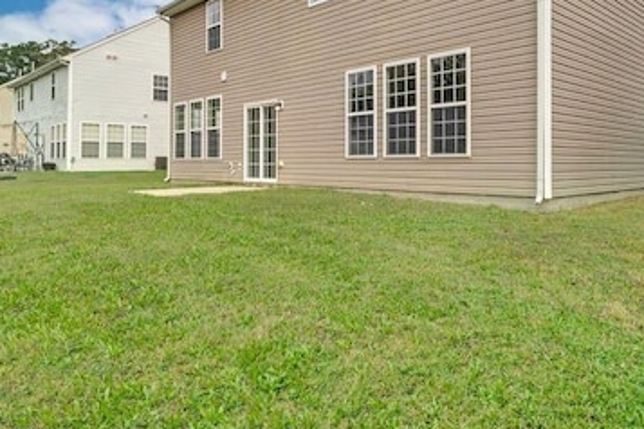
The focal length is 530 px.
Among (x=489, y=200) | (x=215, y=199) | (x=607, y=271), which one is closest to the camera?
(x=607, y=271)

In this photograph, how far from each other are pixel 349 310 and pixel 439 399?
124 centimetres

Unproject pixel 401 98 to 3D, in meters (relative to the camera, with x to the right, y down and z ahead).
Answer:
(1.47, -2.13, 9.42)

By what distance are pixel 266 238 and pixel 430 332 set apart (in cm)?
294

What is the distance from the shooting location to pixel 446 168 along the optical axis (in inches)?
343

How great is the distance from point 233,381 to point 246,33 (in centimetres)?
1175

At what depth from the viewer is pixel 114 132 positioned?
83.6ft

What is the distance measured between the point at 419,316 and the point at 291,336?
91 cm

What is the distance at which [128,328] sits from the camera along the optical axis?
410 cm

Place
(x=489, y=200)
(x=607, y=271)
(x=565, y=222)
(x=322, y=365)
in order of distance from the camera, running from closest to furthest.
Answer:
(x=322, y=365) → (x=607, y=271) → (x=565, y=222) → (x=489, y=200)

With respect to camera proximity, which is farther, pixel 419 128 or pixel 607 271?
pixel 419 128

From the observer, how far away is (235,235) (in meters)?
6.43

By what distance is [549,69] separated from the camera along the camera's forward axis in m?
7.15

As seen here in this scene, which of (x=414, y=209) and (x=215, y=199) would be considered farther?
(x=215, y=199)

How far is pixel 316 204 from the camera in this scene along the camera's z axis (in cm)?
866

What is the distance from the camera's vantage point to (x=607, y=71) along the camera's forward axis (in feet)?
28.7

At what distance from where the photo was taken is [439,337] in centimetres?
357

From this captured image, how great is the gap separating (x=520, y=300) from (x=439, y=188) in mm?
4917

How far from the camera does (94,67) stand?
2464 cm

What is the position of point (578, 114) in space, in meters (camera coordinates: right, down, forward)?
(4.14, -1.60, 7.93)

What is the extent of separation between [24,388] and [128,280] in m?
1.61

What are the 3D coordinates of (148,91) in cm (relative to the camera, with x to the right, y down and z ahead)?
(-798, -595, 2609)

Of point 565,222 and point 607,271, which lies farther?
point 565,222
